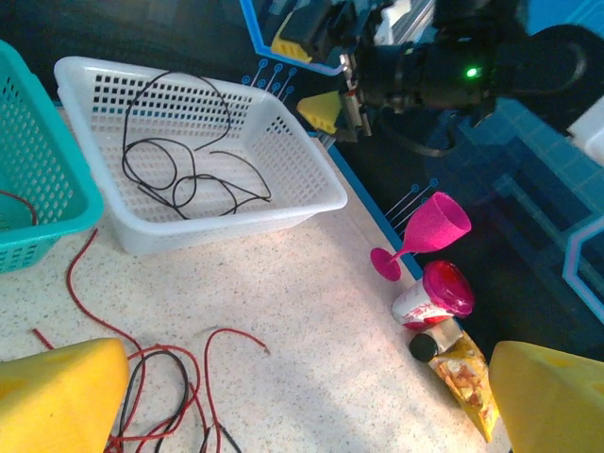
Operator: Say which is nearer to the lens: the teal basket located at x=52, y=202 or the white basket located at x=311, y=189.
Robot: The teal basket.
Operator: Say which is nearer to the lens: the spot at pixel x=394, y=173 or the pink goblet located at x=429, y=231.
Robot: The pink goblet located at x=429, y=231.
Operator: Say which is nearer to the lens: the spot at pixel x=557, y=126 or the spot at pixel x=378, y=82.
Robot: The spot at pixel x=557, y=126.
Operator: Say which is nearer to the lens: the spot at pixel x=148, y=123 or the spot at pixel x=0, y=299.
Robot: The spot at pixel x=0, y=299.
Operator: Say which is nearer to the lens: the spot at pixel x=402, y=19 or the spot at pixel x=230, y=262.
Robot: The spot at pixel x=230, y=262.
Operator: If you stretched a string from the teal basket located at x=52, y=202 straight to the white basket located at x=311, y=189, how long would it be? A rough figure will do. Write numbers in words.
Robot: Three hundred fifty-seven millimetres.
